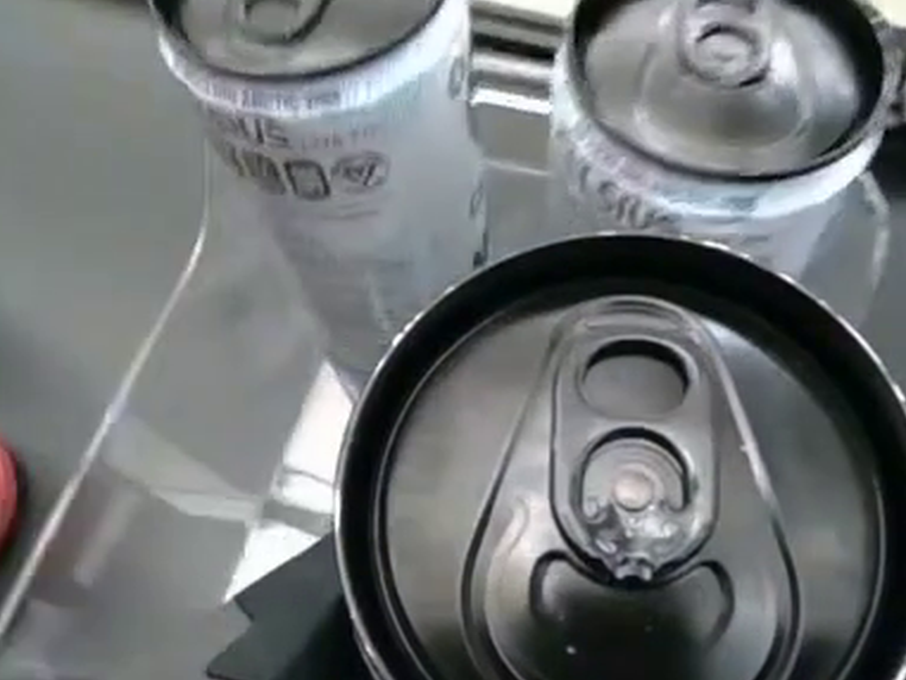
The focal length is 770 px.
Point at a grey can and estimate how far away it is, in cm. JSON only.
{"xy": [317, 51], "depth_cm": 13.3}
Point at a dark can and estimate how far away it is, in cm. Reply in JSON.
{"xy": [638, 500], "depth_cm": 7.2}
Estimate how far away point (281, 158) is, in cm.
13.9
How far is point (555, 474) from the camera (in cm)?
7.3
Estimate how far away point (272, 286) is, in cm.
30.3
